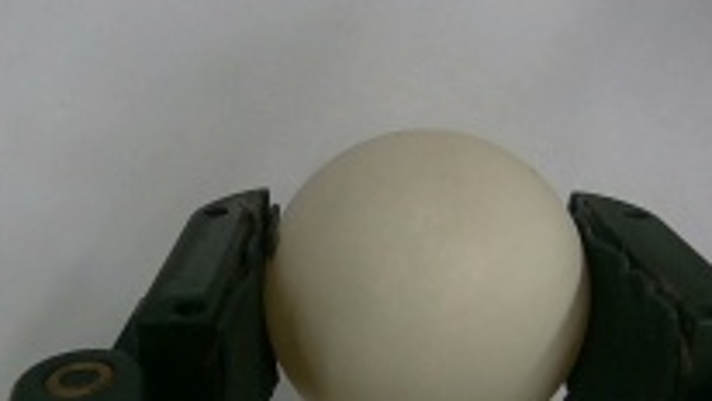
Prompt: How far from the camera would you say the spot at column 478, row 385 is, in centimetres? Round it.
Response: Maybe 7 centimetres.

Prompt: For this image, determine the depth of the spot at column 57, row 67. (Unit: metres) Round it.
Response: 0.20 metres or so.

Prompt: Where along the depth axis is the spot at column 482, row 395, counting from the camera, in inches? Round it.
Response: 3 inches, roughly.

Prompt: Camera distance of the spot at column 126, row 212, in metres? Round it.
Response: Estimated at 0.18 metres.

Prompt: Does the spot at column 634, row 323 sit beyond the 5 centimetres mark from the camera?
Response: Yes.

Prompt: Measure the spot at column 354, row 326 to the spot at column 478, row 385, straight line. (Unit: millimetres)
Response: That's roughly 13 millimetres.

